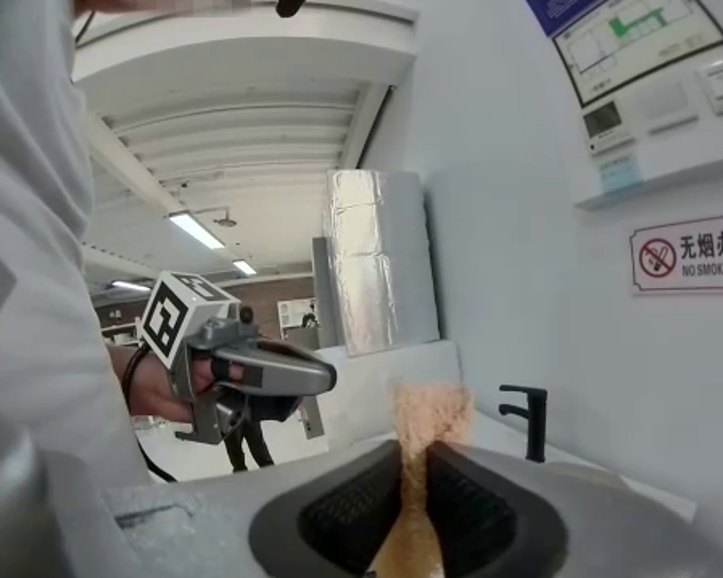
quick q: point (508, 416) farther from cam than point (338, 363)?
nope
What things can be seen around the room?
A gripper holding a brush-like object, another hand-held gripper with a marker cube, a faucet, a wall sign, ceiling lights, a silvery foil-like panel
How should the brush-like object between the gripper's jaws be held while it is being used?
Grip its handle firmly enough that it doesn't twist, and keep the bristles clear of the jaws.
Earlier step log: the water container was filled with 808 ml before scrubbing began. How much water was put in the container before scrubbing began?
808 ml
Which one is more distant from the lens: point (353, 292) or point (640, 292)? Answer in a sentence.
Of the pair point (353, 292) and point (640, 292), the one farther out is point (353, 292).
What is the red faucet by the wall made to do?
The faucet is black, not red; it dispenses water.
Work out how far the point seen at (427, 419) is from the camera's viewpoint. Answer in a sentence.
From where the picture was taken, the point seen at (427, 419) is about 4.0 inches away.
